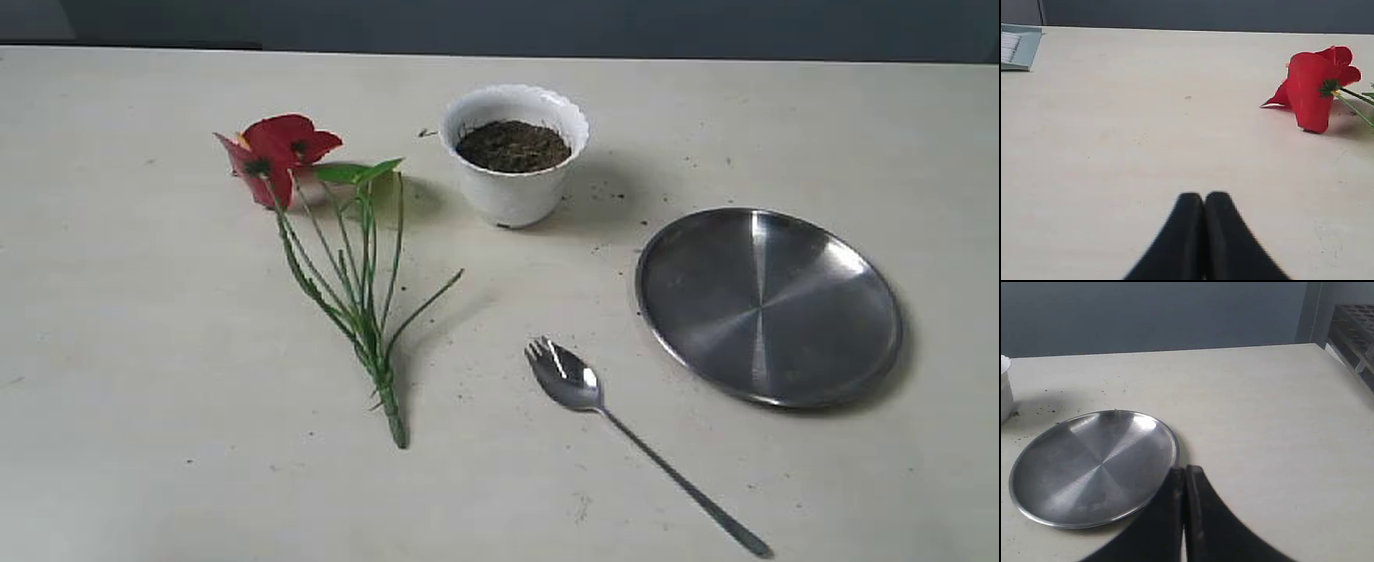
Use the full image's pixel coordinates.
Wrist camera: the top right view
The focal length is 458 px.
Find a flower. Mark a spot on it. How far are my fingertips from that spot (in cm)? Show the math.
Where the fingertips would meet: at (1204, 228), depth ≈ 12.0 cm
Flower: at (1316, 85), depth ≈ 43.3 cm
Forward = object depth − fingertip depth = 43.3 − 12.0 = 31.3 cm
Right of the fingertips ≈ 11.0 cm
Down from the fingertips ≈ -5.1 cm
Distance = √(forward² + right² + down²) = √(31.3² + 11.0² + (-5.1)²) = 33.6 cm
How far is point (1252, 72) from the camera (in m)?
0.566
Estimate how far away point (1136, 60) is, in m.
0.585
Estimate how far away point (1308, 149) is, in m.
0.433
